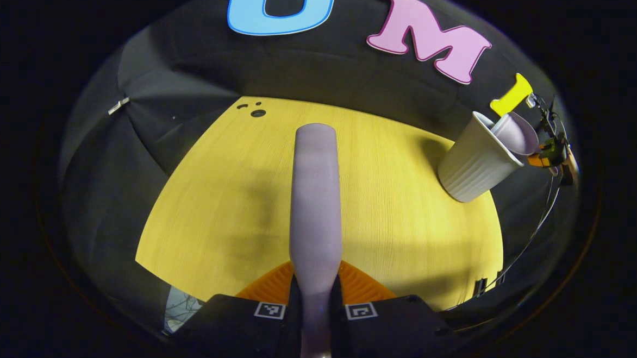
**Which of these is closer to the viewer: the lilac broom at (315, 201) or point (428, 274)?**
The lilac broom at (315, 201) sits closer.

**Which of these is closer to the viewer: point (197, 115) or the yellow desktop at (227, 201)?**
The yellow desktop at (227, 201) sits closer.

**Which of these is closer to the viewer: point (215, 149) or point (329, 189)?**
Point (329, 189) sits closer.

